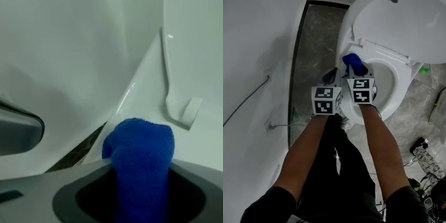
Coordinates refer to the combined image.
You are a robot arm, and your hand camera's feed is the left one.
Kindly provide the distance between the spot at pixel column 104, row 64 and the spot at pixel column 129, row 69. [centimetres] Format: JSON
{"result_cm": 16.6}

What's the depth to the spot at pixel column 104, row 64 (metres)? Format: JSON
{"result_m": 0.574}

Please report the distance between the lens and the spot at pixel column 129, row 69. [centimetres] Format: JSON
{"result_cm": 66.7}

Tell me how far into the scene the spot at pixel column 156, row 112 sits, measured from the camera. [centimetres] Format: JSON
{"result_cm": 17.4}

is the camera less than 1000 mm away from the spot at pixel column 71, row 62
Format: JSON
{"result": true}

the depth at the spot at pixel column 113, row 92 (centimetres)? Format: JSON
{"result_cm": 68.1}

